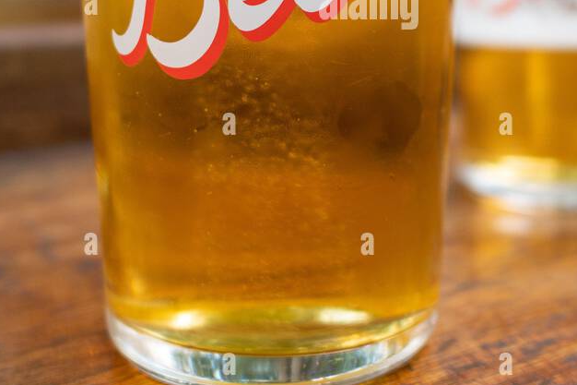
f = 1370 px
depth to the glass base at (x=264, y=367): 29 centimeters.
